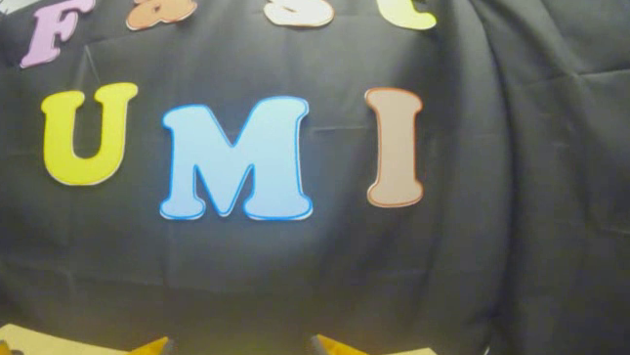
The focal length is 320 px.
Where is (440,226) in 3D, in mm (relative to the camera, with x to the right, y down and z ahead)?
(302, 121, 695)

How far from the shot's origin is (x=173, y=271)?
0.617m

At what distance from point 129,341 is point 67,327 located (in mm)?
209

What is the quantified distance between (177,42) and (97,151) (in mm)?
362

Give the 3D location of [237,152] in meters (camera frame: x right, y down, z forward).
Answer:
(-0.160, -0.062, 0.642)

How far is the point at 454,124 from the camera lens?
0.702 metres

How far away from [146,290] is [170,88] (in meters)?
0.547

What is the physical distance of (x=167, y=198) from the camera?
2.048 ft

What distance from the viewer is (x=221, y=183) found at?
24.97 inches

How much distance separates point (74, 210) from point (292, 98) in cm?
60.6

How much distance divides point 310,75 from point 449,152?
37.7 cm

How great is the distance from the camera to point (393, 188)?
673 mm

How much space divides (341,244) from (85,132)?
689 mm

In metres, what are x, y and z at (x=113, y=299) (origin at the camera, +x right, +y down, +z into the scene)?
(-0.482, 0.339, 0.592)

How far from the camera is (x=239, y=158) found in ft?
2.105

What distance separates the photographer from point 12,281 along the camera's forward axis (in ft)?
1.765

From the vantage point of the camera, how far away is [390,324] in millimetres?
677

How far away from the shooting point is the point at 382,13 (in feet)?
2.296
